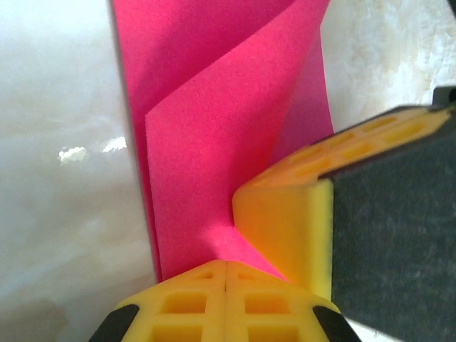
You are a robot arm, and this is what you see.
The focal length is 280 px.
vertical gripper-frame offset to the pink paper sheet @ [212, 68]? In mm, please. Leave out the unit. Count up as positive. 63
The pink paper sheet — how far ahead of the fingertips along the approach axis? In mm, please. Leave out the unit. 23
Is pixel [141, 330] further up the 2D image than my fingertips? no
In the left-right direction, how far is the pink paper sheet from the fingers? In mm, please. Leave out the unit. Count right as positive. -4
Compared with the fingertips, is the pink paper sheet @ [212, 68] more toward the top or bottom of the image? top
